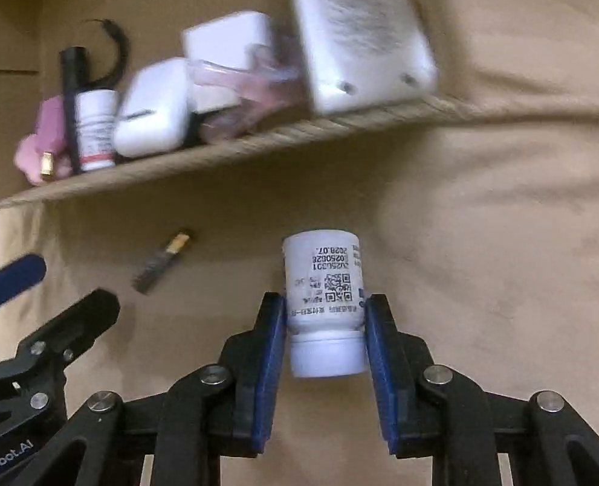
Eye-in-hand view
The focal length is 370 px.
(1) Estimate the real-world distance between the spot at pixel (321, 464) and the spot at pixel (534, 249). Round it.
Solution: about 13 cm
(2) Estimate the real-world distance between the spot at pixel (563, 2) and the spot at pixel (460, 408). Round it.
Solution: about 19 cm
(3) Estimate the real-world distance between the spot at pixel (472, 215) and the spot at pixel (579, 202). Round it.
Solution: about 5 cm
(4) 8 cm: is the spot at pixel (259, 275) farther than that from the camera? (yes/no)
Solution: yes
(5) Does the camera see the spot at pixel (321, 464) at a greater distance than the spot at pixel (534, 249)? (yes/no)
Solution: yes
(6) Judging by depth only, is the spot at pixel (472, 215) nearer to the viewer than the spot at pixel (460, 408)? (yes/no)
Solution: no
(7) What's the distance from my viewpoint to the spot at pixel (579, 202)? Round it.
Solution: about 12 cm
